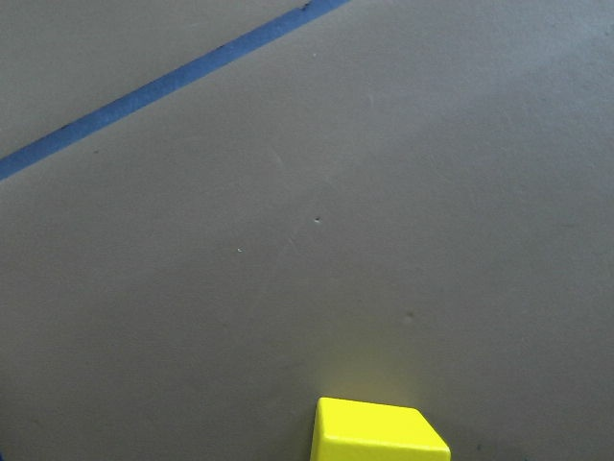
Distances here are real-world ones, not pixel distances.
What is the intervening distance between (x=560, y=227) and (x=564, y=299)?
3.5cm

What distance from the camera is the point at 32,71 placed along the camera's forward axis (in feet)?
0.73

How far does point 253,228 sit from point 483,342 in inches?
4.89

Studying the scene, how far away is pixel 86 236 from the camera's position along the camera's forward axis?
0.22 metres

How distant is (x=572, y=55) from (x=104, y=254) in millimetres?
257

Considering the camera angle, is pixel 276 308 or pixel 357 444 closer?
pixel 357 444

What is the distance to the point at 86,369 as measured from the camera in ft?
0.70

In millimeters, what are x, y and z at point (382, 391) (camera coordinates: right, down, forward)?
(36, 76, 213)

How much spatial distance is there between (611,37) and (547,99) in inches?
1.94

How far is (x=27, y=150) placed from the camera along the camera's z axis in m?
0.22

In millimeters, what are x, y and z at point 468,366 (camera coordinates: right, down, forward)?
(78, 64, 215)

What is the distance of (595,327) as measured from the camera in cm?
21.7

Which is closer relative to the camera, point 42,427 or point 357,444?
point 357,444

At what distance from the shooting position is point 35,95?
0.22 m

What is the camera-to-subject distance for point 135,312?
0.21 m

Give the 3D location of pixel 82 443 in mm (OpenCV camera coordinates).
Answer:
(-106, 99, 209)

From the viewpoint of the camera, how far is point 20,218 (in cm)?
21.8

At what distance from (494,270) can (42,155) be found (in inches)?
9.06

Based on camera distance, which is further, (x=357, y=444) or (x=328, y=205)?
(x=328, y=205)

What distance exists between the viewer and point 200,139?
222 mm

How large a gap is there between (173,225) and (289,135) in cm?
7.2
